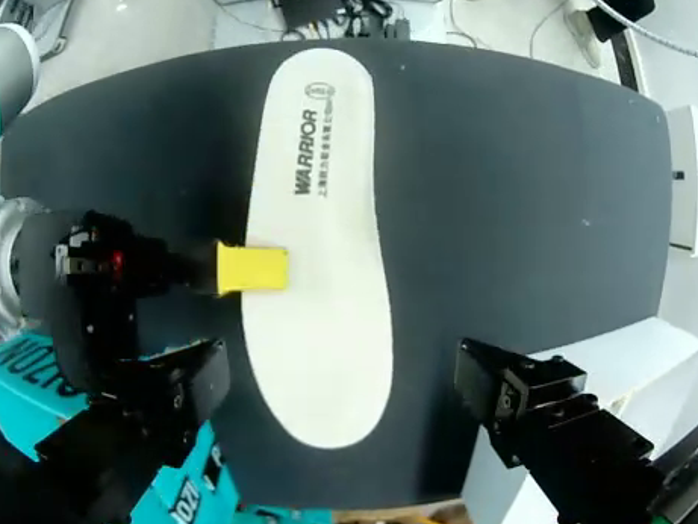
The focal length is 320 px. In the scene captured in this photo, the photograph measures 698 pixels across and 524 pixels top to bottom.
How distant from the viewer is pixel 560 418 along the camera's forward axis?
5.3cm

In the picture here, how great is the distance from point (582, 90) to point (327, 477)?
26.32 inches

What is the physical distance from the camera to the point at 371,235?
0.581 feet

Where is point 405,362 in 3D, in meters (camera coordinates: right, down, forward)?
(0.067, 0.121, 0.366)

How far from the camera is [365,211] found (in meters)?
0.176

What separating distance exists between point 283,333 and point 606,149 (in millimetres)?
477

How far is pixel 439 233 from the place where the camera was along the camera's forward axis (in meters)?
0.335

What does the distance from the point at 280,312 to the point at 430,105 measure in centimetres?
26.7

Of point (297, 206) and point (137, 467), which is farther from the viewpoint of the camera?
point (297, 206)

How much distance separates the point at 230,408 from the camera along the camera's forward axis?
14.48 inches

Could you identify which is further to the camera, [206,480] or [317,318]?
[206,480]

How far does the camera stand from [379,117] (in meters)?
0.305

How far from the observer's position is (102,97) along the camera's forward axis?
0.896ft

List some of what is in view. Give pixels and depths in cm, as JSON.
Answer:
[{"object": "insole", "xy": [315, 271], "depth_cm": 17.3}]

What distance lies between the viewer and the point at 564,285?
361 millimetres

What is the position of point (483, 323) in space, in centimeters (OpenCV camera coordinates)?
(16.4, 7.7, 36.2)

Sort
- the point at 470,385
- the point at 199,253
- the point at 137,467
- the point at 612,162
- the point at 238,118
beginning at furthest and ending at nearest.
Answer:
the point at 612,162
the point at 238,118
the point at 199,253
the point at 470,385
the point at 137,467

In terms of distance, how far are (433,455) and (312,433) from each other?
33.4 centimetres
